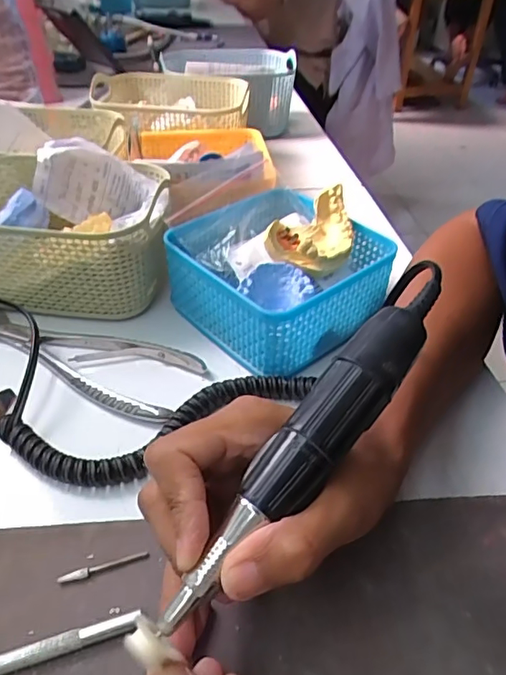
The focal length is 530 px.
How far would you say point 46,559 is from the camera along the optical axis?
264 mm

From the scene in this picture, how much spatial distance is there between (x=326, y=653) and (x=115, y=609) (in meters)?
0.100

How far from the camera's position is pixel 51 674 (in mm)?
229

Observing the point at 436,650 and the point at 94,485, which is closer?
the point at 436,650

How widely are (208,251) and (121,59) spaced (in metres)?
0.706

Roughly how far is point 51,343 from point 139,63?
82.2 centimetres

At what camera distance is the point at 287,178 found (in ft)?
2.025

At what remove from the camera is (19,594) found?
25.3 cm

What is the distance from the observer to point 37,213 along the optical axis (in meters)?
0.425

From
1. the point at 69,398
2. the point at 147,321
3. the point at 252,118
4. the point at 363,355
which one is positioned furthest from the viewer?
the point at 252,118

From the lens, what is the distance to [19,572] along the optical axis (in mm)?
260

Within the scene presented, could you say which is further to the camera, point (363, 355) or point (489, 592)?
point (489, 592)

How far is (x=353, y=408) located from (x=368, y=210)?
0.436 m

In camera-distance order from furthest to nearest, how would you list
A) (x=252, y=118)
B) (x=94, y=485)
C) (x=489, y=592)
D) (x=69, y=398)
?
(x=252, y=118) → (x=69, y=398) → (x=94, y=485) → (x=489, y=592)

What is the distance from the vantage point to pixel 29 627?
242 millimetres

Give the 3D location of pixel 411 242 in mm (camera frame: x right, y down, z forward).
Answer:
(717, -429, 2376)

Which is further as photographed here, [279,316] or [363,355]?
[279,316]

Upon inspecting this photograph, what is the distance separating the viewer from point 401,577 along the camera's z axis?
0.260 meters

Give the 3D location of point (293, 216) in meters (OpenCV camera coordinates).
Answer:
(0.033, -0.097, 0.423)

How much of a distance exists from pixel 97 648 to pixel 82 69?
92.5 cm

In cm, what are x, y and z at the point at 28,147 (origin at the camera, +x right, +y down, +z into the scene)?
(-21.5, -18.2, 50.2)

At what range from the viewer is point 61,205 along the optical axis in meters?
0.458

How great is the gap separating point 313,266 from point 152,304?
0.429 ft
